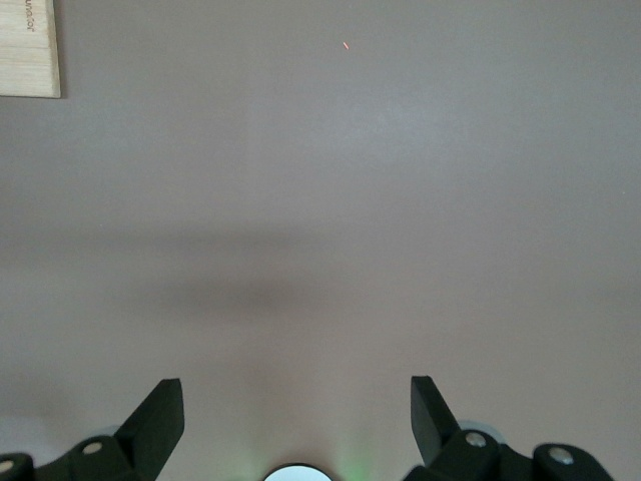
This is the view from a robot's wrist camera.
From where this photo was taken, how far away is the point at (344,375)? 25.5 in.
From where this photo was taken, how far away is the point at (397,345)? 25.1 in.
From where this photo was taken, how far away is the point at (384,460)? 26.8 in.
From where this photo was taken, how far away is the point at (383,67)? 21.9 in.
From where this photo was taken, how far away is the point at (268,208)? 23.4 in.
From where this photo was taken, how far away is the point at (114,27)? 21.5 in.
